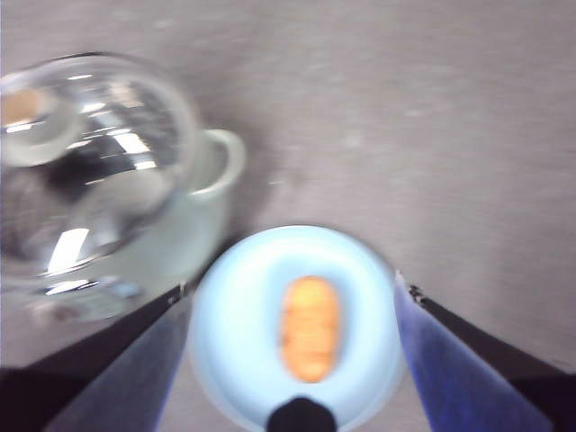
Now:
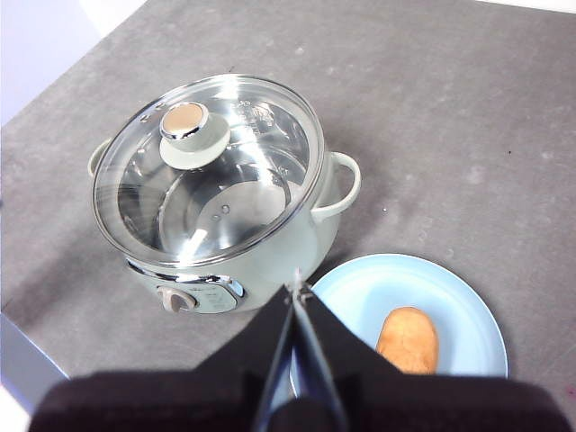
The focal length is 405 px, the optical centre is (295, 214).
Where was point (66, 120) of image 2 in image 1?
out of view
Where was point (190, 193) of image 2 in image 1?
[52, 191]
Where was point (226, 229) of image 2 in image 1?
[105, 225]
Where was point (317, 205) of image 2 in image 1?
[200, 186]
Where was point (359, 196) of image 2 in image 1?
[248, 172]
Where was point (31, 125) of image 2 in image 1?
out of view
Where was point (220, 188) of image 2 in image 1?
[91, 182]
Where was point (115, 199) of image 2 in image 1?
out of view
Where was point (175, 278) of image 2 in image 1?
[47, 290]
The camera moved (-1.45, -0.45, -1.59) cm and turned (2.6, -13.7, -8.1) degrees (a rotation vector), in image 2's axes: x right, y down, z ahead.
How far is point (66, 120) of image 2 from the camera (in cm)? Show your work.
Match in image 1: out of view, so can't triangulate
Depth ≈ 71.4 cm
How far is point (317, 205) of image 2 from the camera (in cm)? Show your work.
Match in image 1: (200, 186)
Lens distortion: small
Without the rotation = (200, 186) rotated by (-2.6, 13.7, 8.1) degrees = (302, 199)
Parallax in x = 302 - 317 = -15 px
Pixels from centre = 302 - 295 = 7 px
Depth = (focal length · move right - pixels from centre · move ahead) / parallax = (405 · (-1.45) - 7 · (-1.59)) / (-15) = (-587.25 - (-11.13)) / (-15) = -576.12 / (-15) = 38.4 cm
